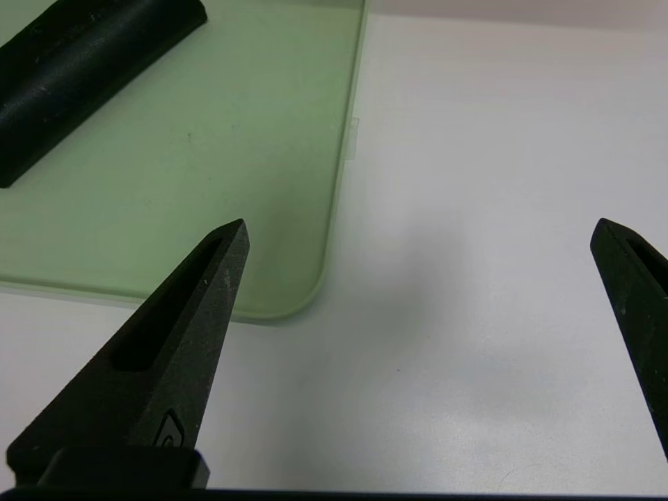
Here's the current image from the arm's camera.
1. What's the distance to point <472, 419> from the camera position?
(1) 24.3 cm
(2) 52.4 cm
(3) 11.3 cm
1
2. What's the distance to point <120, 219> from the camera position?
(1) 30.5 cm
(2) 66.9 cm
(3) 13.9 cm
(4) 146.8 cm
1
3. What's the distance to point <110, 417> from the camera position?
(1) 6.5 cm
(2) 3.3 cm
1
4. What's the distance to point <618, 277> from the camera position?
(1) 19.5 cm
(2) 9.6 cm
2
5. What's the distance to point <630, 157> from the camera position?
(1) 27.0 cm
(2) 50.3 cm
1
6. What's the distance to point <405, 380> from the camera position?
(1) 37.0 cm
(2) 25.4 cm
2
